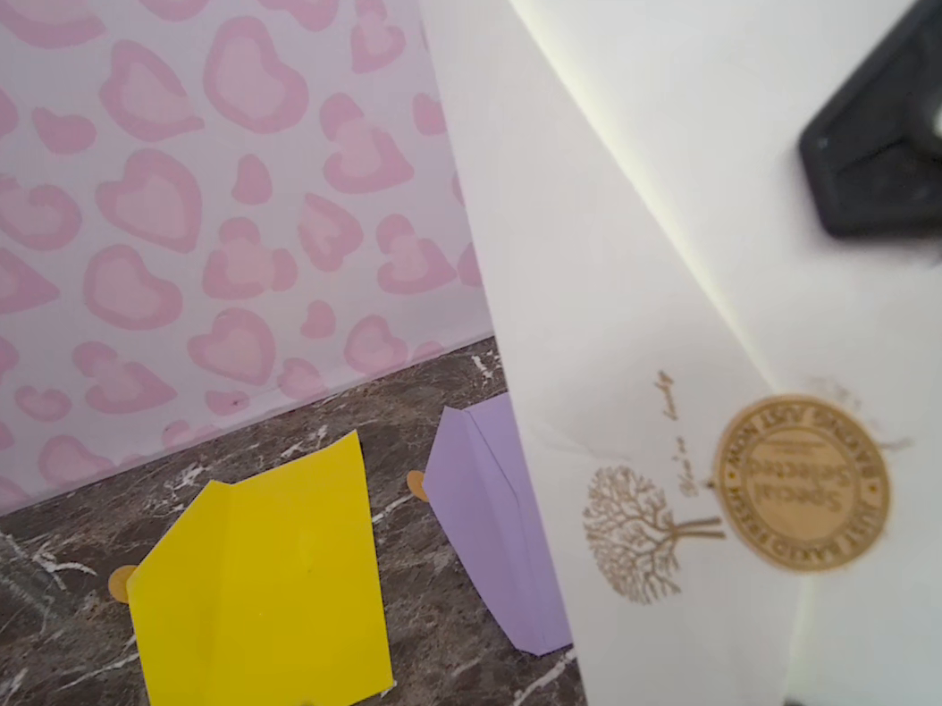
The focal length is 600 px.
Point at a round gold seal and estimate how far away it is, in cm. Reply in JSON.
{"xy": [803, 483], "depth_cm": 8.4}
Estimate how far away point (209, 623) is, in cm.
39.6
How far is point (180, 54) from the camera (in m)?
0.43
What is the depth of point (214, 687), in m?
0.36
